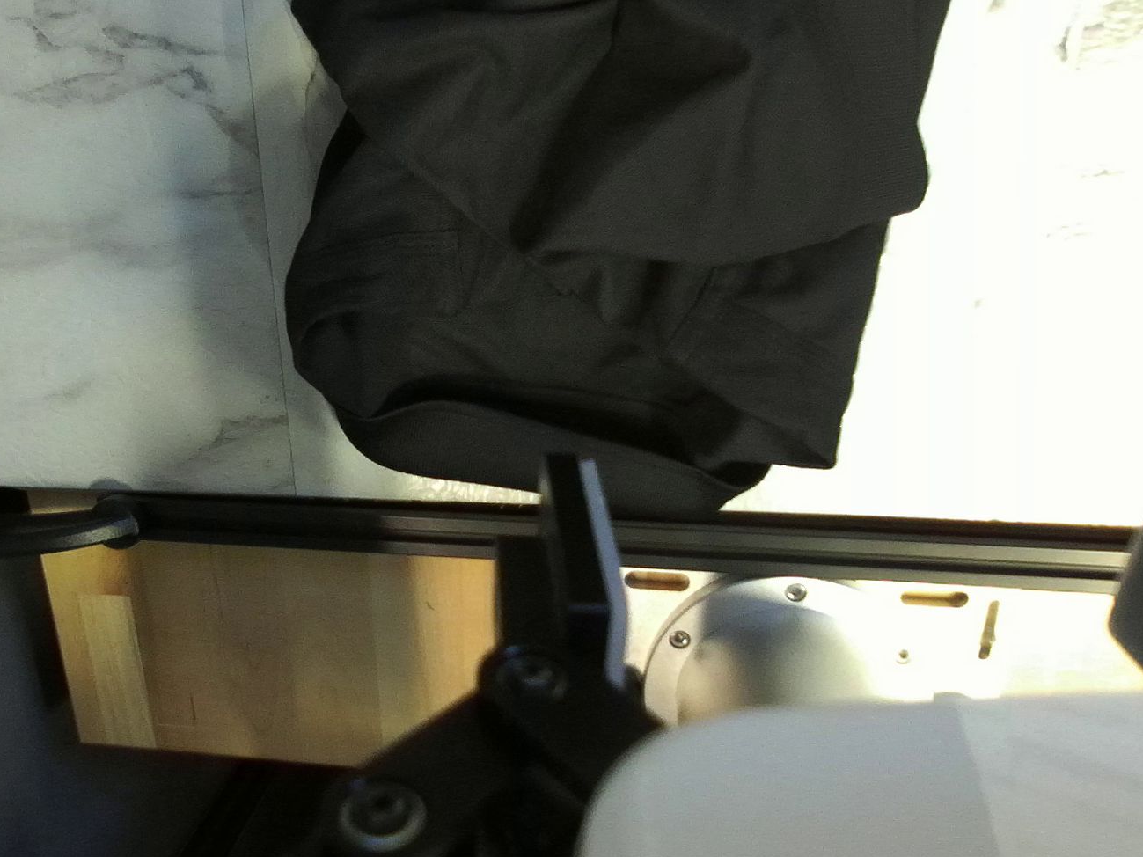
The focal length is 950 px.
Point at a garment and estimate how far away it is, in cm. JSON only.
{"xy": [624, 170], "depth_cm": 33.2}
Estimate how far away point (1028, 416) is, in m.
0.383
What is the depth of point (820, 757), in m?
0.073
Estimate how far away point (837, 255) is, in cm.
34.8
